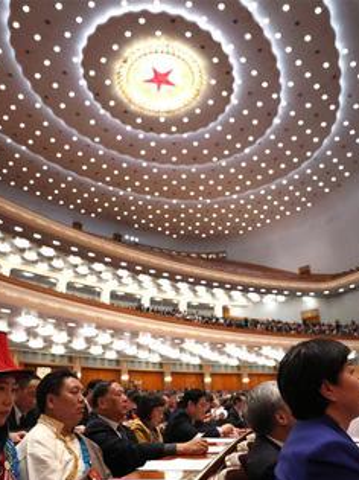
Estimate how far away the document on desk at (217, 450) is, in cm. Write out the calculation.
Opposite edges: (208, 446), (229, 446)
Real size ~ 17.8 cm
Size in pixels = 229 - 208 = 21 px
Focal length ~ 360 px
Depth = focal length * real size / size in pixels = 360 * 17.8 / 21 = 305.1 cm
